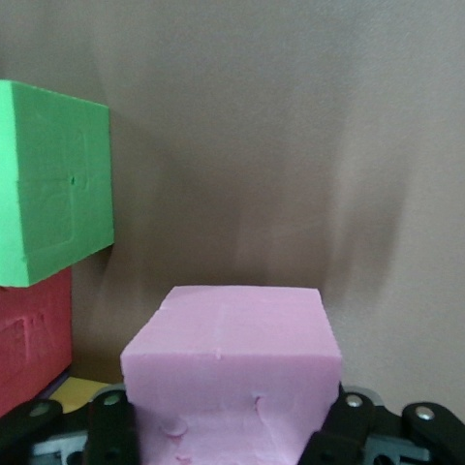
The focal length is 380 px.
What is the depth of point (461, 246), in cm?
16.4
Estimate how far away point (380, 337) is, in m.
0.174
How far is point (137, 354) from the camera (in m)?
0.102
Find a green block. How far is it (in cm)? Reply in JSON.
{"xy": [34, 202], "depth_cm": 11.8}
